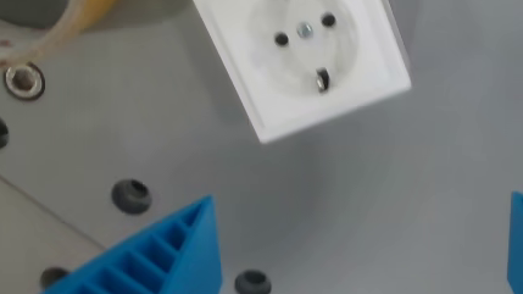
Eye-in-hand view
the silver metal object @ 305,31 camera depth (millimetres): 276
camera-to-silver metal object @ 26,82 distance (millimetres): 318
